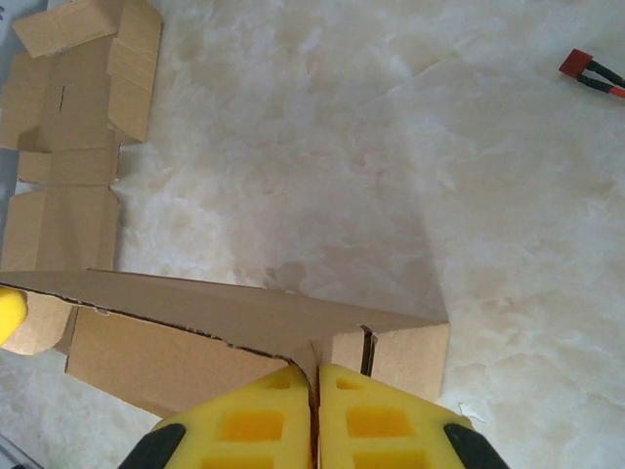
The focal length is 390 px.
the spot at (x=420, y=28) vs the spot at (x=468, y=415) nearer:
The spot at (x=468, y=415).
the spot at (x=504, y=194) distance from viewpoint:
9 inches.
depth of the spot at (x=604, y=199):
8 inches.
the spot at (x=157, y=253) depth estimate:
16 inches.
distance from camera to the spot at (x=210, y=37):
16 inches.
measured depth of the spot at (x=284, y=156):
13 inches.
